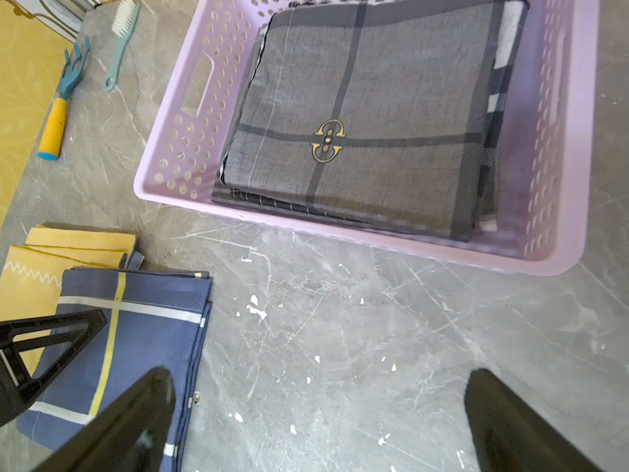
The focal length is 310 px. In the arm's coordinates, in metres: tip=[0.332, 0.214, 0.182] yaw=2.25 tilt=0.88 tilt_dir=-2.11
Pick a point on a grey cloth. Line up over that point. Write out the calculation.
Grey cloth: pixel (358, 139)
Spot straight below the gripper: (397, 349)
Gap right in the image ≈ -0.014 m
Gap up in the image ≈ 0.158 m
Image right, in the arm's axes = (cos(yaw), sin(yaw)) = (cos(2.25), sin(2.25)) = (-0.628, 0.778)
Image up, in the arm's axes = (-sin(yaw), cos(yaw)) = (-0.778, -0.628)
Move = gap right × image right + gap up × image up = -0.014 × (-0.628, 0.778) + 0.158 × (-0.778, -0.628) = (-0.114, -0.110) m
Goal = tip + move = (0.332, 0.214) + (-0.114, -0.110) = (0.218, 0.104) m
Length of the move = √((-0.114)² + (-0.110)²) = 0.158 m
Lined up to begin with (within 0.02 m)? 0.158 ≥ 0.02, so no
